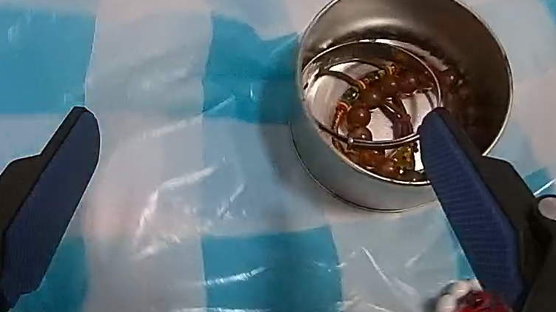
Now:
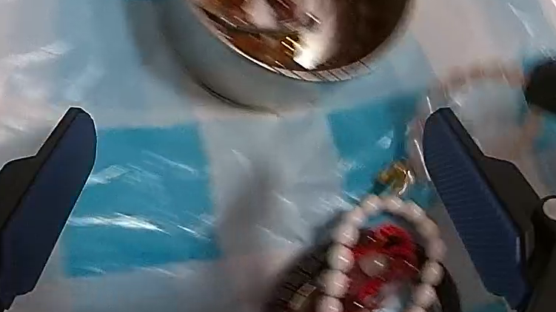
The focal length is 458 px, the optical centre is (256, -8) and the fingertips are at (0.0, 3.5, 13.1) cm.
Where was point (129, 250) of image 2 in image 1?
out of view
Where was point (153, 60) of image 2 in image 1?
[289, 176]
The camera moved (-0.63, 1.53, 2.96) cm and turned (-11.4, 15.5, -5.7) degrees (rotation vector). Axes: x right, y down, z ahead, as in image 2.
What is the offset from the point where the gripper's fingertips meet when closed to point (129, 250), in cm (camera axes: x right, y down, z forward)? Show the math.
In image 1: out of view, so can't triangulate
Depth by eye ≈ 13.2 cm
Right of the camera ≈ -4.2 cm
Down from the camera ≈ 8.7 cm
Offset = (right, down, depth) − fingertips = (-4.2, 8.7, 13.2) − (0.0, 3.5, 13.1) = (-4.2, 5.2, 0.1) cm
Would the fingertips close on that exact spot? no
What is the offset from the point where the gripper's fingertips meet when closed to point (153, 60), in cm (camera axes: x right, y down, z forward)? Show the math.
In image 1: (289, 176)
Lens distortion: too large to triangulate
Depth by eye ≈ 17.8 cm
Right of the camera = (x − centre x) × depth ÷ focal length = (153 − 256) × 17.8 ÷ 458 = -4.0 cm
Down from the camera = (y − centre y) × depth ÷ focal length = (60 − (-8)) × 17.8 ÷ 458 = 2.6 cm
Offset = (right, down, depth) − fingertips = (-4.0, 2.6, 17.8) − (0.0, 3.5, 13.1) = (-4.0, -0.9, 4.7) cm
Would the fingertips close on that exact spot? no
